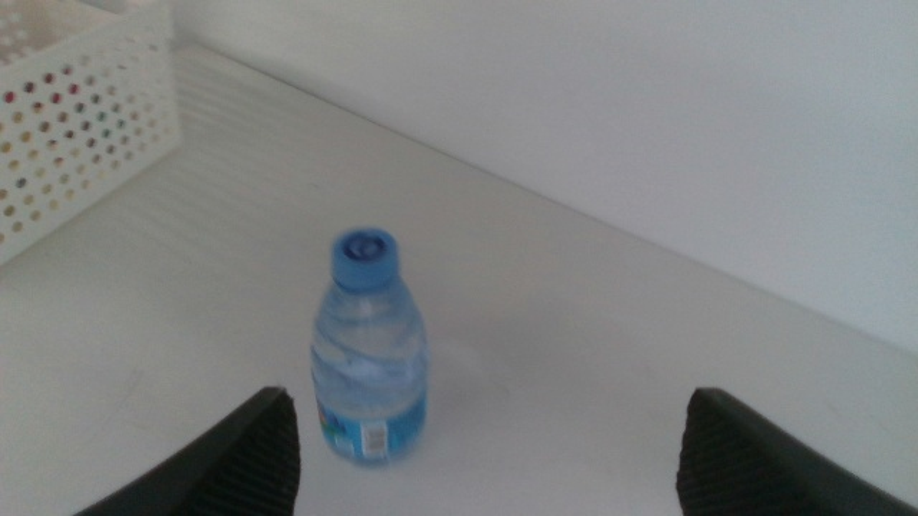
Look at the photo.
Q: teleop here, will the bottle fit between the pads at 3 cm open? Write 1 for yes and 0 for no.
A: 0
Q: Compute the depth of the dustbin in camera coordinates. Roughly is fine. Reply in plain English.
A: Maybe 49 cm.
